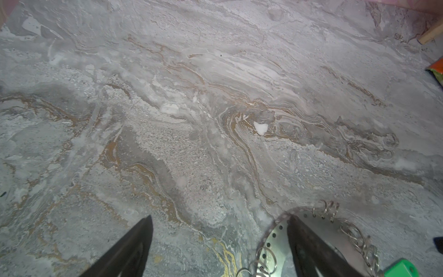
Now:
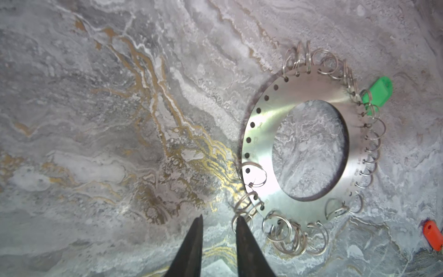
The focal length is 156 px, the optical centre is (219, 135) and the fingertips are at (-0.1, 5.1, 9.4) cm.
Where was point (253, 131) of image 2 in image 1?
out of view
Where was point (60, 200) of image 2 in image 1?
out of view
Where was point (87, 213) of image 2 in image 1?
out of view
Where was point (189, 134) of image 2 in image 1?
out of view
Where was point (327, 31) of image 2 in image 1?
[350, 219]
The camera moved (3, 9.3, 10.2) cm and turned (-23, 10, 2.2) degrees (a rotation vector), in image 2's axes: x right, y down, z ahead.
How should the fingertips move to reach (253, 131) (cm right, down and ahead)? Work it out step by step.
In image 1: out of view, so can't triangulate
Estimated depth ≈ 12.7 cm
Right of the camera = (x - centre x) · depth / focal length = (253 - 219) · 12.7 / 156 = 2.8 cm
Down from the camera = (y - centre y) · depth / focal length = (131 - 135) · 12.7 / 156 = -0.3 cm
Offset = (right, down, depth) - fingertips = (2.8, -0.3, 12.7) - (-0.1, 5.1, 9.4) = (2.9, -5.4, 3.3) cm
Is that point where the fingertips would close? no
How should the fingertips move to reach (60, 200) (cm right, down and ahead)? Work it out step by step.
In image 1: out of view, so can't triangulate
Estimated depth ≈ 9.3 cm
Right of the camera ≈ -9.6 cm
Down from the camera ≈ 3.7 cm
Offset = (right, down, depth) - fingertips = (-9.6, 3.7, 9.3) - (-0.1, 5.1, 9.4) = (-9.5, -1.4, -0.1) cm
Is that point where the fingertips would close? no
